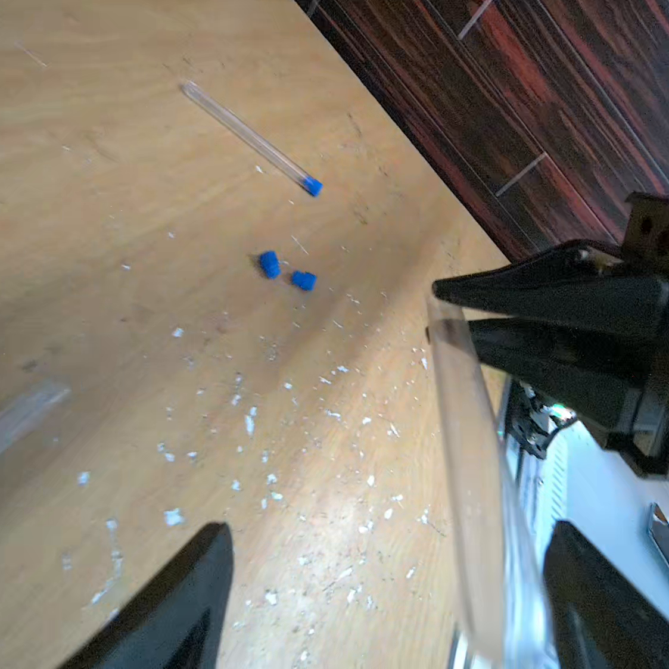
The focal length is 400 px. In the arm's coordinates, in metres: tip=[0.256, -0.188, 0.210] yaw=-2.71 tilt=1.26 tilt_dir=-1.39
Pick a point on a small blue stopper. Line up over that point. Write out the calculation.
Small blue stopper: pixel (269, 263)
Going straight down, the gripper lands at: (158, 619)
Offset right in the image ~ 0.005 m
Offset up in the image ~ 0.249 m
Image right, in the arm's axes = (cos(yaw), sin(yaw)) = (cos(-2.71), sin(-2.71)) = (-0.908, -0.418)
Image up, in the arm's axes = (-sin(yaw), cos(yaw)) = (0.418, -0.908)
Move = offset right * image right + offset up * image up = 0.005 * (-0.908, -0.418) + 0.249 * (0.418, -0.908) = (0.100, -0.228) m
New position = tip + move = (0.256, -0.188) + (0.100, -0.228) = (0.356, -0.416) m
Distance to move = sqrt(0.100**2 + (-0.228)**2) = 0.249 m
Lined up before moving (within 0.02 m)? 0.249 >= 0.02, so no
